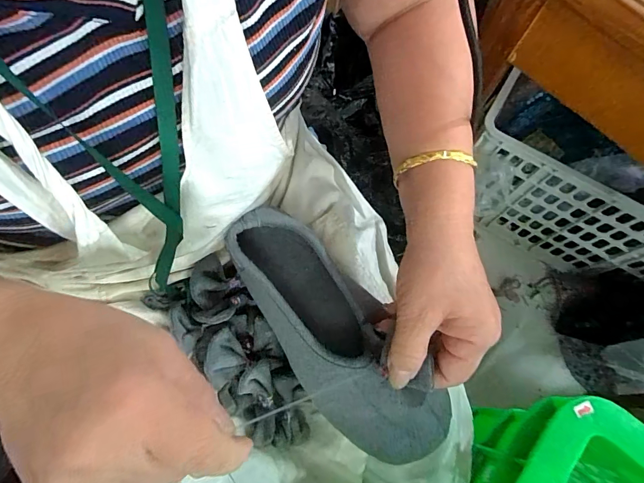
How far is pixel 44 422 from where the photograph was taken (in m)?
0.152

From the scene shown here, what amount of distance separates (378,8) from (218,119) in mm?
158

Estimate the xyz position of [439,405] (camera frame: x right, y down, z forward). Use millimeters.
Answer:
(89, 125, 294)

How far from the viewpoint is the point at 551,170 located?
0.657 meters

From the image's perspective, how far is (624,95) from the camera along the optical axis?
385mm

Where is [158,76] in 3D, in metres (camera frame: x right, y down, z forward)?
(-0.080, -0.081, 0.188)

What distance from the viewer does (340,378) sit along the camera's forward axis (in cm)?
29.0

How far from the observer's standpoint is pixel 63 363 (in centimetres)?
16.2

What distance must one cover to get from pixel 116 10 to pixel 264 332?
25.6cm

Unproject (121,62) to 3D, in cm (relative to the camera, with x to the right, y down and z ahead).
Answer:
(-9.4, -8.4, 18.0)

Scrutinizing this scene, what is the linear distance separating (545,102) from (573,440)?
1.933 ft

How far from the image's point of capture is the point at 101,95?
18.2cm

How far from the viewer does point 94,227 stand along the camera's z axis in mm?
210

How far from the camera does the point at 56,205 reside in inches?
7.86

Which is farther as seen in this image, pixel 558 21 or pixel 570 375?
pixel 570 375

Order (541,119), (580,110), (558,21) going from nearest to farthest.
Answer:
1. (558,21)
2. (580,110)
3. (541,119)

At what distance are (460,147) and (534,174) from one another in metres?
0.501

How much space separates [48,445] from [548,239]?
88.9 centimetres

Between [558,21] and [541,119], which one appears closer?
[558,21]

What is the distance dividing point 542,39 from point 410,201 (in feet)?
0.900

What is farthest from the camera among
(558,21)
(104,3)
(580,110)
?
(580,110)

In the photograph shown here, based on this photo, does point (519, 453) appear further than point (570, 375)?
No

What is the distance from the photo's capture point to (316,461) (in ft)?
1.151
